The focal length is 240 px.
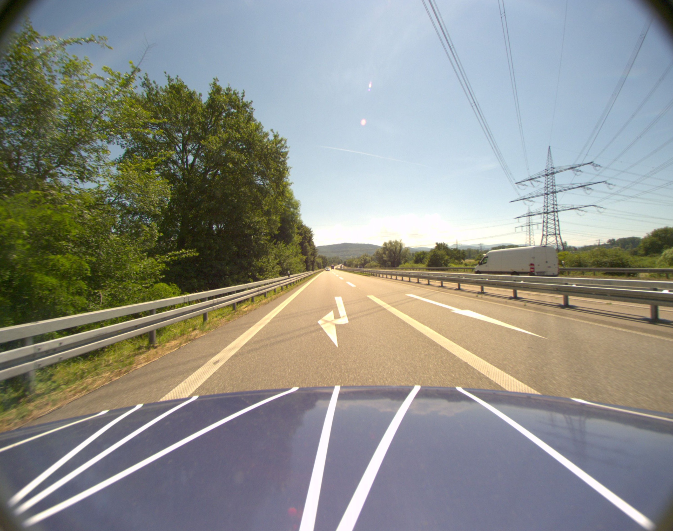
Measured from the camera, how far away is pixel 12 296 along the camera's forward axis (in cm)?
404

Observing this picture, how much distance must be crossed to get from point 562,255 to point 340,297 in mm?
13853

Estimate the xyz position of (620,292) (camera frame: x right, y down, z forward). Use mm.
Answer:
(7274, 616, 6082)

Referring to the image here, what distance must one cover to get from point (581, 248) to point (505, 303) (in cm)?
995

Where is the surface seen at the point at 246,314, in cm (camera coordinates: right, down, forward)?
(-331, 169, 858)

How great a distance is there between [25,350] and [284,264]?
91.6ft

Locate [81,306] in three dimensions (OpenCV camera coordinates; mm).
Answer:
(-5399, 807, 4976)

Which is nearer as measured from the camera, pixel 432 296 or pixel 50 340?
pixel 50 340

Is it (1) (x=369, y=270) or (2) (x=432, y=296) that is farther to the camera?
(1) (x=369, y=270)

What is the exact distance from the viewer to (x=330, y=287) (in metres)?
18.1

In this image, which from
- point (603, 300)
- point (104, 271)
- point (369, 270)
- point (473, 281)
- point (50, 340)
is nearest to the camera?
point (50, 340)

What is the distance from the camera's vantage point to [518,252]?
17663 millimetres

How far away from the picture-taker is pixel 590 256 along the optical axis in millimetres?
14170

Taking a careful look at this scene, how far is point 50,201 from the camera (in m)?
4.39

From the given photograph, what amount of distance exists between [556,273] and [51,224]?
21.1 m

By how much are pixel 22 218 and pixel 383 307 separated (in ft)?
29.4

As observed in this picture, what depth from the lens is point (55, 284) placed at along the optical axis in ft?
14.9

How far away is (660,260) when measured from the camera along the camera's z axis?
42340 mm

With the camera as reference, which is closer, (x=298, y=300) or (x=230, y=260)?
(x=298, y=300)

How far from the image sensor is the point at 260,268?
20.4m

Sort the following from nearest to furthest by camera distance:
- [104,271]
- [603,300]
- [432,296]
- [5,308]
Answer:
[5,308] < [603,300] < [104,271] < [432,296]

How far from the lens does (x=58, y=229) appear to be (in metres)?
3.70

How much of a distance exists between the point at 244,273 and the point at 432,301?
1269cm
